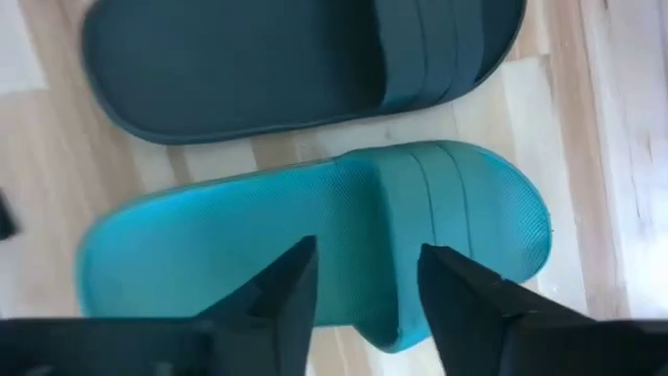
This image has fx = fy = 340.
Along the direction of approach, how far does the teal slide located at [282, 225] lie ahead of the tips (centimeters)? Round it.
Roughly 6cm.
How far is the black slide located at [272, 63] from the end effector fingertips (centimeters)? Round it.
It measures 11cm.
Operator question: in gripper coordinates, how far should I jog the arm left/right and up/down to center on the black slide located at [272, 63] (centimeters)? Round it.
Move the gripper 4cm left and 6cm up.
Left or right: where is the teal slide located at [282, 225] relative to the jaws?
Confirmed: left.
